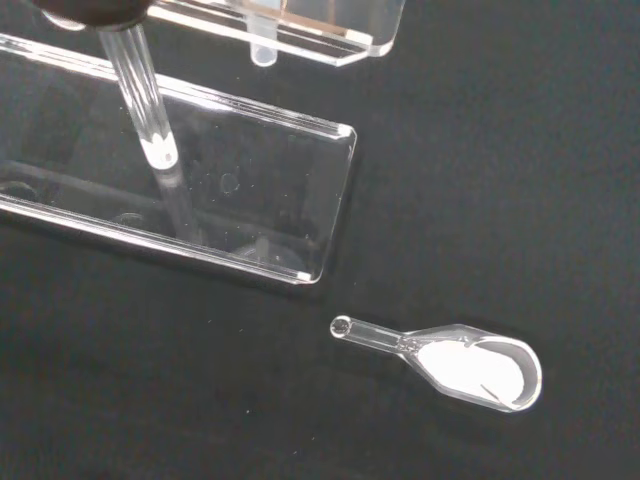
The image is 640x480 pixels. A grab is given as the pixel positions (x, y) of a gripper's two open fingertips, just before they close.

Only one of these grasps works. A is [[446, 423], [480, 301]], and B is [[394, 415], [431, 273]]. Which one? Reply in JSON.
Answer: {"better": "A", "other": "slips"}

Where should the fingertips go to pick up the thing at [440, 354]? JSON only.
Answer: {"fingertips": [[449, 411], [473, 311]]}

